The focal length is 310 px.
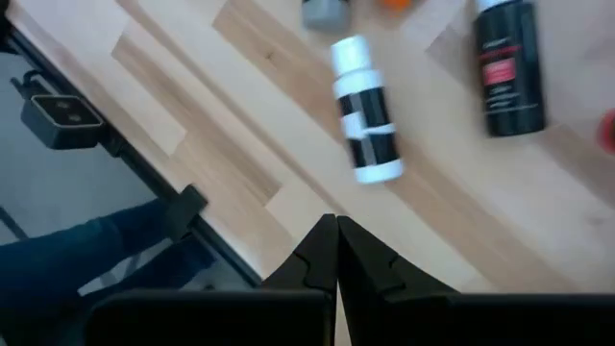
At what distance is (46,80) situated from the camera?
328mm

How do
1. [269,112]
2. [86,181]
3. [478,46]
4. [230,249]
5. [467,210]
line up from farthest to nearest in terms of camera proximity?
[86,181] > [230,249] > [269,112] > [467,210] > [478,46]

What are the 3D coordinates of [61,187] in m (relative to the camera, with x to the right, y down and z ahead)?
(-1.198, 0.064, 1.505)

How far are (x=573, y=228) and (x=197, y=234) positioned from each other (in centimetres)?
30.3

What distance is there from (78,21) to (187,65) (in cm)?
13.4

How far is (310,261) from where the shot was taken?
7.0 cm

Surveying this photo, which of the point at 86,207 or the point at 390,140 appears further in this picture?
the point at 86,207

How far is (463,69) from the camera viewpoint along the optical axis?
0.215 m

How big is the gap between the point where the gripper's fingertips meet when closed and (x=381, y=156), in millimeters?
109

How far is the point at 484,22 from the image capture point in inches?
7.33

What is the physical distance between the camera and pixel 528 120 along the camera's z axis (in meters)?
0.182

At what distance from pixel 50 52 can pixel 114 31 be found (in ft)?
0.291

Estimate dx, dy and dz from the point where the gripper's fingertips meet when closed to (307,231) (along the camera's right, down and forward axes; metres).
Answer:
(-0.011, 0.030, 0.159)

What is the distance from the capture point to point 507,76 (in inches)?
7.15

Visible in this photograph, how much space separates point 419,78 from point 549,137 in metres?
0.094

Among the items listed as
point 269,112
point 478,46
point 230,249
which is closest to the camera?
point 478,46

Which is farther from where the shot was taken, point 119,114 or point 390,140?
point 119,114

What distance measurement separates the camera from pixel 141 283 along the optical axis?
974 mm

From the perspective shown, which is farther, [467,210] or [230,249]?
[230,249]

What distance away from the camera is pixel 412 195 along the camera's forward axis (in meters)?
0.238

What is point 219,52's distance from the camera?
266 millimetres

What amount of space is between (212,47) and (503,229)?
27.1 centimetres

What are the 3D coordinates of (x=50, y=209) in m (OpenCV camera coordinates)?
(-1.297, 0.173, 1.555)

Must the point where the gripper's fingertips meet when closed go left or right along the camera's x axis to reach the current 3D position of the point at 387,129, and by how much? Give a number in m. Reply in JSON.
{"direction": "right", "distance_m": 0.042}

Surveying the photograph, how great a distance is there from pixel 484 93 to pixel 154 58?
10.84 inches

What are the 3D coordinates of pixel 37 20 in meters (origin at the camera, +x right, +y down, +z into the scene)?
(-0.279, -0.159, 0.320)

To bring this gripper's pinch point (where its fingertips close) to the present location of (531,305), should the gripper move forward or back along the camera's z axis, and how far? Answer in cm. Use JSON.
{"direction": "back", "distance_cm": 7.4}
